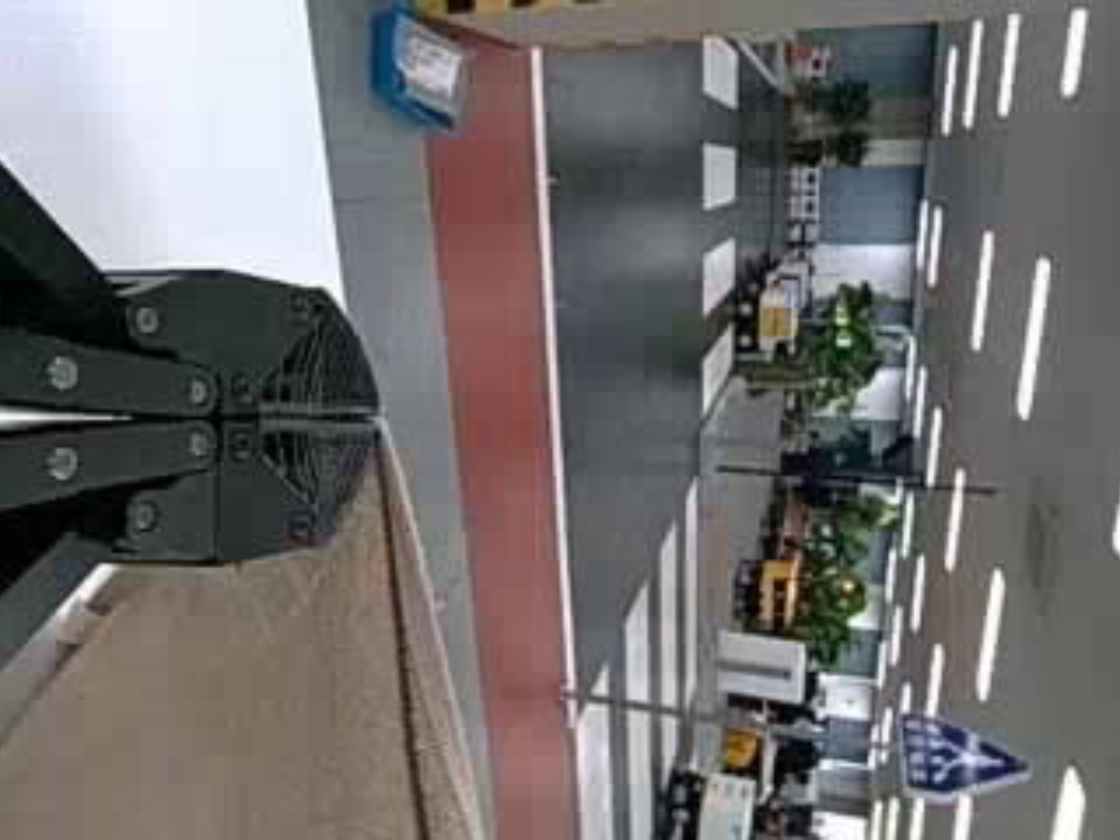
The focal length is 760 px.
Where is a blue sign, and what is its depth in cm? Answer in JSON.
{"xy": [957, 764], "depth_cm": 303.7}
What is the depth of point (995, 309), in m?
7.395
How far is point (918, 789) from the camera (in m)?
2.936
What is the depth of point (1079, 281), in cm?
492.9
